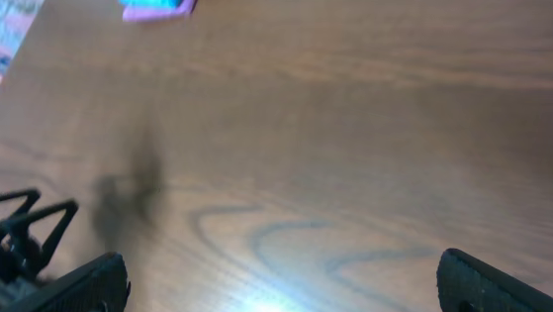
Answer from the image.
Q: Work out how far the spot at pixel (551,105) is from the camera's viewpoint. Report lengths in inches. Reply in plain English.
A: Along the camera's viewing axis, the spot at pixel (551,105) is 12.2 inches out.
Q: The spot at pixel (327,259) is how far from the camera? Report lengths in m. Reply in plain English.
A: Measured from the camera, the spot at pixel (327,259) is 0.345 metres away.
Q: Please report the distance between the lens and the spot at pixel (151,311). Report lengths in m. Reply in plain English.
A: The spot at pixel (151,311) has a depth from the camera of 0.409 metres.
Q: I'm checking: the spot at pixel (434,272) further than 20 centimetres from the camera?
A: Yes
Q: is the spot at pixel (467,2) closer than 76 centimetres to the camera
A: Yes
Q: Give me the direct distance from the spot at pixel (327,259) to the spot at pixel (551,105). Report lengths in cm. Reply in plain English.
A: The distance from the spot at pixel (327,259) to the spot at pixel (551,105) is 26.8 centimetres.
